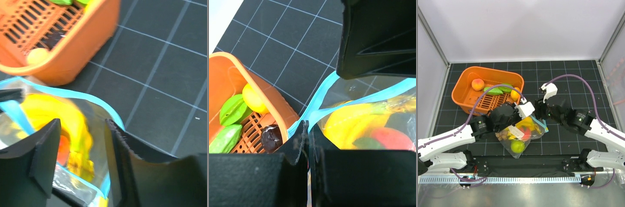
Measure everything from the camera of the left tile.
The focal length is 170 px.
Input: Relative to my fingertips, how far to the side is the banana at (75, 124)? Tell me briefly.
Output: Measured left/right from the fingertips, the banana at (75, 124) sits 1.1 centimetres left.
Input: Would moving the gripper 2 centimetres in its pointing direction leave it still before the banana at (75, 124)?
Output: yes
